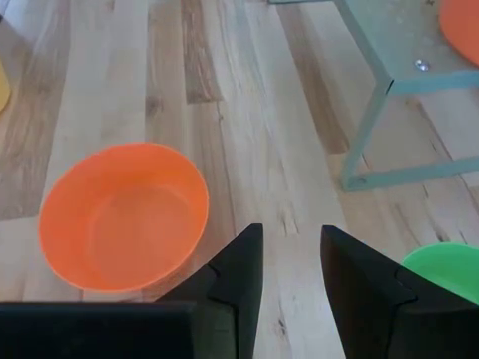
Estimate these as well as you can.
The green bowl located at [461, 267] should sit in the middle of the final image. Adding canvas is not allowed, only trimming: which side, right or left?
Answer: Left.
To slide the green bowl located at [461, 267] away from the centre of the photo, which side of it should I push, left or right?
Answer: Left.
